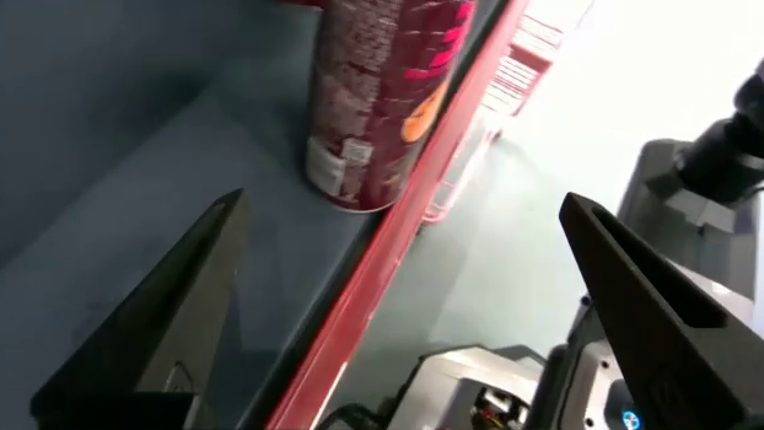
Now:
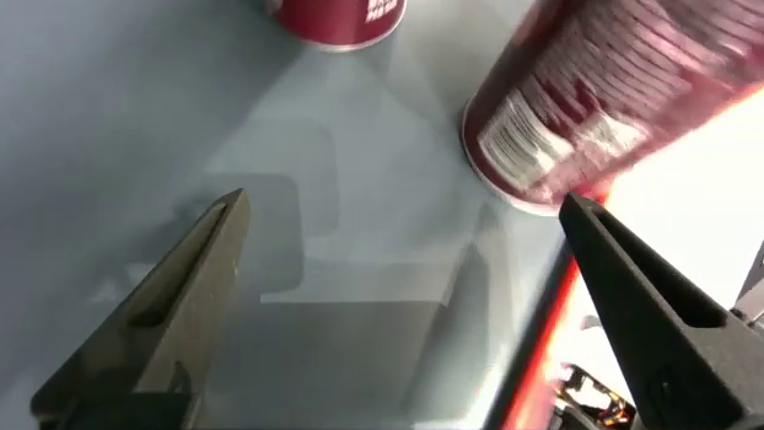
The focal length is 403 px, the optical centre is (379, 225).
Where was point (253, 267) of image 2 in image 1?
[162, 228]
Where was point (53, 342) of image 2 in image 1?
[14, 275]
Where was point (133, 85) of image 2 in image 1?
[86, 117]
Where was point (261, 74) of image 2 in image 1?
[178, 111]
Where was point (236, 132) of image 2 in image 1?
[157, 146]
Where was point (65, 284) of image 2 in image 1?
[26, 239]
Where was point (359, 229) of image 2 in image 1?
hidden
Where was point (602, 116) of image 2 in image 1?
[355, 120]
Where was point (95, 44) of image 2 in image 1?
[60, 91]
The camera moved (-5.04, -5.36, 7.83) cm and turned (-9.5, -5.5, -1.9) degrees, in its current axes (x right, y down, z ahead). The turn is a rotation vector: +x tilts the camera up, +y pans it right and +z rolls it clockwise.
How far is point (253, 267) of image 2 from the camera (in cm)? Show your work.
Match in image 1: (162, 228)
Lens distortion: small
Corrected for the turn = (162, 228) rotated by (9.5, 5.5, 1.9) degrees = (208, 156)
Disparity in y = 156 - 267 = -111 px
Pixels from centre = 156 - 225 = -69 px
Depth = (focal length * move down - pixels from centre * move ahead) / disparity = (403 * (-5.36) - (-69) * 7.83) / (-111) = (-2160.08 - (-540.27)) / (-111) = -1619.81 / (-111) = 14.6 cm
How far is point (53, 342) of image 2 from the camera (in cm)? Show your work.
Match in image 1: (14, 275)
Lens distortion: small
Corrected for the turn = (14, 275) rotated by (9.5, 5.5, 1.9) degrees = (80, 196)
Disparity in y = 196 - 342 = -146 px
Pixels from centre = 196 - 225 = -29 px
Depth = (focal length * move down - pixels from centre * move ahead) / disparity = (403 * (-5.36) - (-29) * 7.83) / (-146) = (-2160.08 - (-227.07)) / (-146) = -1933.01 / (-146) = 13.2 cm
